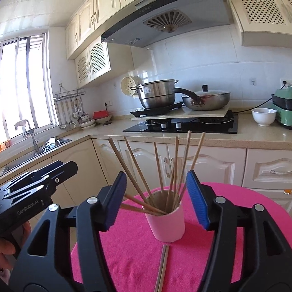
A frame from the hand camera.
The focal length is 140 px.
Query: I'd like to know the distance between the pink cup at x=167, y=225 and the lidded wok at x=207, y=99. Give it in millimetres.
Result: The 3D distance between the pink cup at x=167, y=225 and the lidded wok at x=207, y=99 comes to 653 mm.
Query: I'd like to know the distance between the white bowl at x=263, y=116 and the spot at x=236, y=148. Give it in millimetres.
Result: The 3D distance between the white bowl at x=263, y=116 and the spot at x=236, y=148 comes to 253 mm.
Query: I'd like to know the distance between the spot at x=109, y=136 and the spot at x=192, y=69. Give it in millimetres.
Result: The 3D distance between the spot at x=109, y=136 and the spot at x=192, y=69 comes to 869 mm.
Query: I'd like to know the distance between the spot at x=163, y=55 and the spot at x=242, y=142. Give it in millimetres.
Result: The 3D distance between the spot at x=163, y=55 and the spot at x=242, y=142 comes to 1047 mm.
